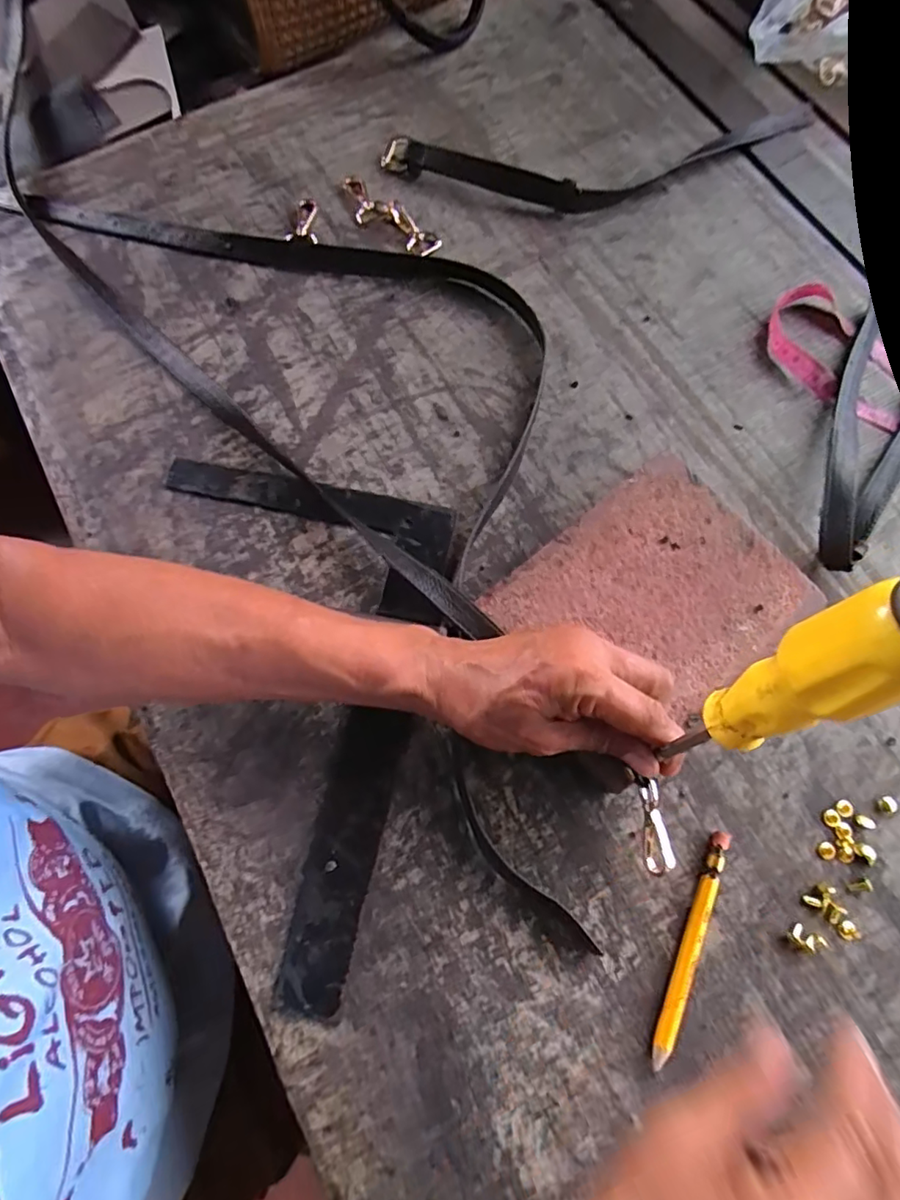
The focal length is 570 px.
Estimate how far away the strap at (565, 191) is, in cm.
47.3
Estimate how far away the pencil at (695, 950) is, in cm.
31.0
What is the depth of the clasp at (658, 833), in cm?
30.5
